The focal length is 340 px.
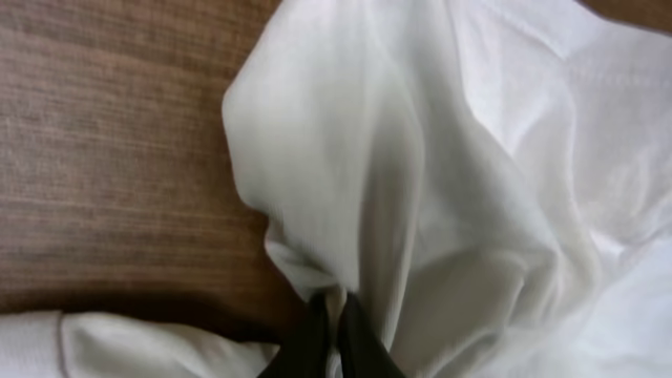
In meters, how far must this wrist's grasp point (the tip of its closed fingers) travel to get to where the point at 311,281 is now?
0.01

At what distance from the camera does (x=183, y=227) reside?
0.08 m

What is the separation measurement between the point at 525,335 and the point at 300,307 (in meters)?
0.10

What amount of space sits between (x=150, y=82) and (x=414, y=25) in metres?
0.07

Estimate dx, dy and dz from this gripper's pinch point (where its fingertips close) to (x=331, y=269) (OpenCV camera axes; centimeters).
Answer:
(-0.1, -1.1, 0.4)

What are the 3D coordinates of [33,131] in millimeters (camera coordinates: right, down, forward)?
(-65, -13, 72)

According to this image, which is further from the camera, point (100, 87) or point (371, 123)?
point (371, 123)

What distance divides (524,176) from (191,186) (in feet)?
0.36

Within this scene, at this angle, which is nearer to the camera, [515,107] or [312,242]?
[312,242]

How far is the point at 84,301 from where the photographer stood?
78 millimetres

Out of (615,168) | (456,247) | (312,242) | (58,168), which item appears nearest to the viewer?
(58,168)

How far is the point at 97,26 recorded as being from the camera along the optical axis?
0.241 ft

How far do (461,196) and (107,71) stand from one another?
10.3cm

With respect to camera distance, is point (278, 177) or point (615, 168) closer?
point (278, 177)

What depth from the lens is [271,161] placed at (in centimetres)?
8.8

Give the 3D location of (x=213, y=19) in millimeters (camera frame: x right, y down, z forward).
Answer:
(-29, -41, 81)

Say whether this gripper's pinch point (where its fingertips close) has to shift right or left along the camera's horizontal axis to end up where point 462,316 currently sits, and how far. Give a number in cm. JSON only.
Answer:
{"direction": "right", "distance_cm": 4.4}

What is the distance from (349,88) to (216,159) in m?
0.04

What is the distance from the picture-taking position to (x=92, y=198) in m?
0.08

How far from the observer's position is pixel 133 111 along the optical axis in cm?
7.7

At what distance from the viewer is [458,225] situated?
11.4 cm

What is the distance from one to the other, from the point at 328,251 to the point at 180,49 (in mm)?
64

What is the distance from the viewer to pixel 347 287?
10.2 centimetres

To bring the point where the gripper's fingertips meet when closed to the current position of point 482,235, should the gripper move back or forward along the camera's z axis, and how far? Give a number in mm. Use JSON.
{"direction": "forward", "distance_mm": 22}

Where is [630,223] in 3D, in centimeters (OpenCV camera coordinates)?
(13.2, 1.5, 15.2)

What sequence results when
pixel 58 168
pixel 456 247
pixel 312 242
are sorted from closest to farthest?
pixel 58 168, pixel 312 242, pixel 456 247

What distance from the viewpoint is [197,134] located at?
3.22 inches
